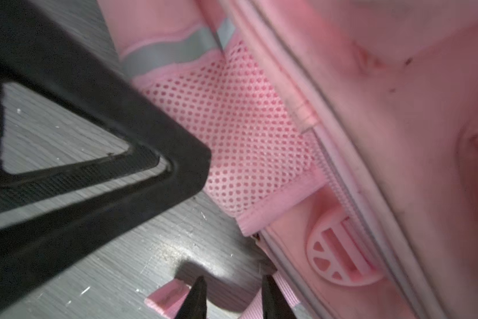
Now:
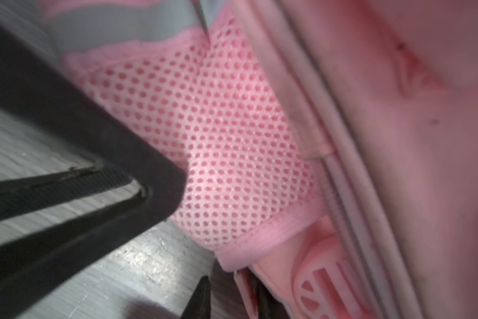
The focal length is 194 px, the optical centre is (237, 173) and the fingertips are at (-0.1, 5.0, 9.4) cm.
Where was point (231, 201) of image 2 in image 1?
[250, 173]
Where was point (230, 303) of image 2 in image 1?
[258, 264]
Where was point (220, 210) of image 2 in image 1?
[242, 181]
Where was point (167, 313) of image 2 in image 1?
[209, 272]
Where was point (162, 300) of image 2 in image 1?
[205, 262]
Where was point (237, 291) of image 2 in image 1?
[263, 253]
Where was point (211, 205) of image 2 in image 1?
[235, 177]
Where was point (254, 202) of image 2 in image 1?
[268, 174]
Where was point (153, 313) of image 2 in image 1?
[198, 271]
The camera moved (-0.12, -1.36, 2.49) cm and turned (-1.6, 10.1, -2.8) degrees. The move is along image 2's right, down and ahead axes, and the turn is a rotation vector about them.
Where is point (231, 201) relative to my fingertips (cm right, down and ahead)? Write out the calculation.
Same point in image 1: (250, 173)
Lens distortion: small
Without the rotation = (250, 173) rotated by (1.6, -10.1, 2.8) degrees = (216, 167)
Shift in y = 167 − 201 = -34 px
Pixels from centre = 167 − 173 = -6 px
Depth = (focal length × move down − pixels from centre × move ahead) ÷ shift = (194 × (-1.36) − (-6) × 2.49) ÷ (-34) = (-263.84 − (-14.94)) ÷ (-34) = -248.9 ÷ (-34) = 7.3 cm
Right of the camera = (x − centre x) × depth ÷ focal length = (231 − 237) × 7.3 ÷ 194 = -0.2 cm
Down from the camera = (y − centre y) × depth ÷ focal length = (201 − 173) × 7.3 ÷ 194 = 1.1 cm
Offset = (right, down, depth) − fingertips = (-0.2, 1.1, 7.3) − (-0.1, 5.0, 9.4) = (-0.1, -3.9, -2.1) cm
Would the fingertips close on that exact spot? no
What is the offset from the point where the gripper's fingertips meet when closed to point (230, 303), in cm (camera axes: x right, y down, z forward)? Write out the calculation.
Same point in image 1: (258, 264)
Lens distortion: small
Without the rotation = (258, 264) rotated by (1.6, -10.1, 2.8) degrees = (219, 257)
Shift in y = 257 − 303 = -46 px
Pixels from centre = 257 − 173 = 84 px
Depth = (focal length × move down − pixels from centre × move ahead) ÷ shift = (194 × (-1.36) − 84 × 2.49) ÷ (-46) = (-263.84 − 209.16) ÷ (-46) = -473 ÷ (-46) = 10.3 cm
Right of the camera ≈ -0.3 cm
Down from the camera ≈ 6.4 cm
Offset = (right, down, depth) − fingertips = (-0.3, 6.4, 10.3) − (-0.1, 5.0, 9.4) = (-0.2, 1.4, 0.9) cm
Would the fingertips close on that exact spot? maybe
